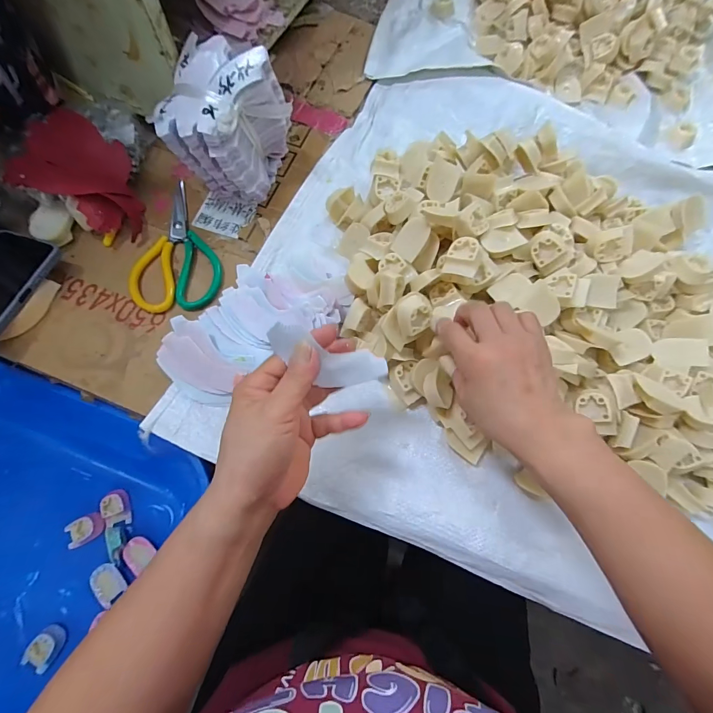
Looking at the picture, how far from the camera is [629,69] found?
1.943ft

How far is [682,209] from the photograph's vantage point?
0.44 meters

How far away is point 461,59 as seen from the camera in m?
0.55

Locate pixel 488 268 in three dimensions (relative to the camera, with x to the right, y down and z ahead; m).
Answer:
(0.150, -0.100, 0.406)

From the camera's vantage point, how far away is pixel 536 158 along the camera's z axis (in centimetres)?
44.8

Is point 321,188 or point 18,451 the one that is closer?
point 321,188

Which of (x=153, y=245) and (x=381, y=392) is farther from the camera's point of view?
(x=153, y=245)

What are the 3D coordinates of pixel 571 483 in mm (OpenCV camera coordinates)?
(154, 91, 255)

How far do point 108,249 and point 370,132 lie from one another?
399 mm

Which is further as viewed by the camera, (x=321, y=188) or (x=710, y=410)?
(x=321, y=188)

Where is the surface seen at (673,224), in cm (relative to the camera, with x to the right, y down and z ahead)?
(39.6, -16.5, 44.7)

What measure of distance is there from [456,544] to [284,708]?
0.21m

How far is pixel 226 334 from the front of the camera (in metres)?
0.39

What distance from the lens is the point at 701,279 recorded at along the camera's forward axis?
41.7 centimetres

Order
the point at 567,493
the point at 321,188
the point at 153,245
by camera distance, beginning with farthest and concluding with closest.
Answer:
the point at 321,188 > the point at 153,245 > the point at 567,493

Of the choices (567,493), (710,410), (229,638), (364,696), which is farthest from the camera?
(229,638)

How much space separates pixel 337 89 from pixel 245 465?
59.4 centimetres

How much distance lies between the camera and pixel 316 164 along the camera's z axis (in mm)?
510

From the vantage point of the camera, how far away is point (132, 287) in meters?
0.43

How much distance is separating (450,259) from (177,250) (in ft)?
1.11

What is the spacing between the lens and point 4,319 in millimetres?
380

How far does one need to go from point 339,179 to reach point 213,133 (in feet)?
0.61
